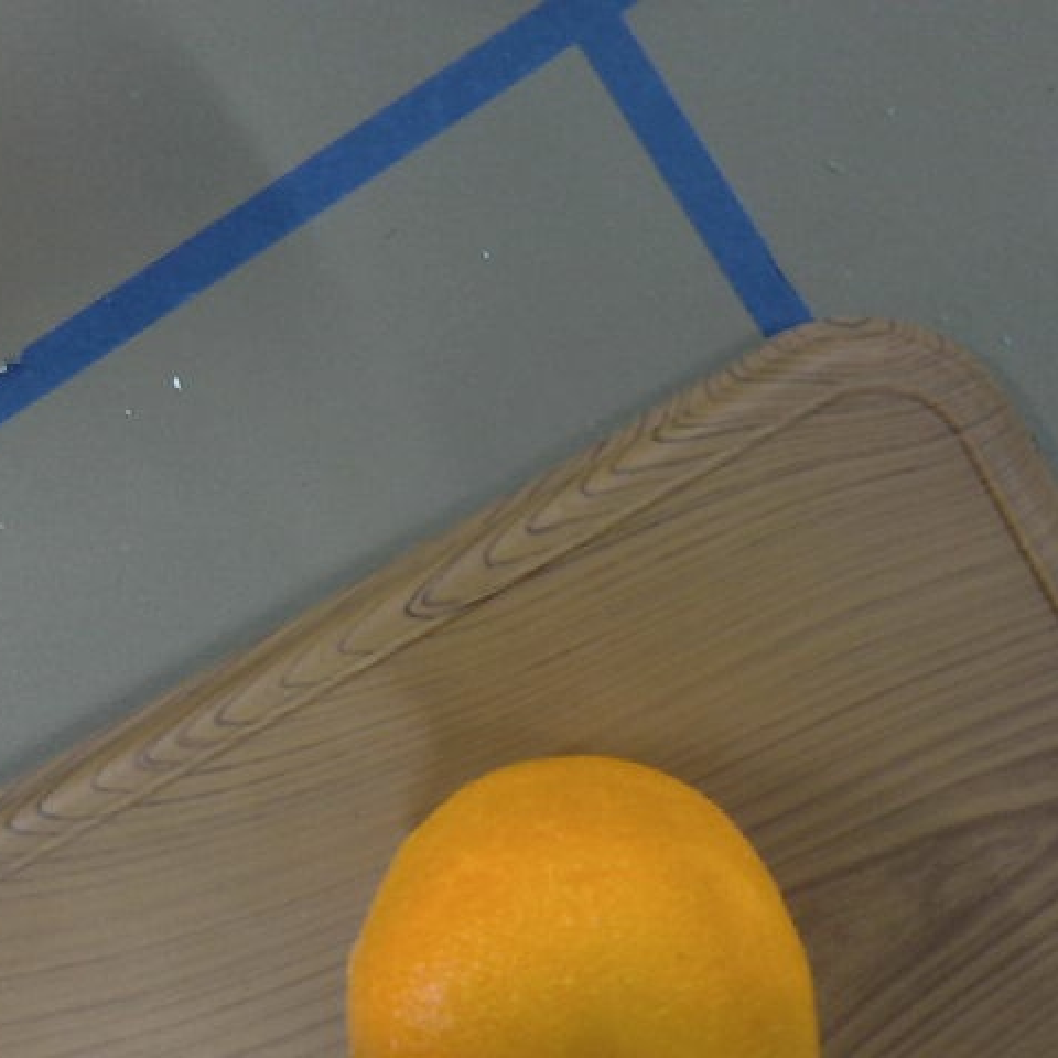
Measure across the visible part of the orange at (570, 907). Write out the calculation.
Physical size ≈ 6.4 cm
Edge pixels: (371, 907), (785, 907)
Size in the image = 785 − 371 = 414 px
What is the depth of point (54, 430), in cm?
20.6
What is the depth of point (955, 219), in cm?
20.2
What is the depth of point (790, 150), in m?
0.202
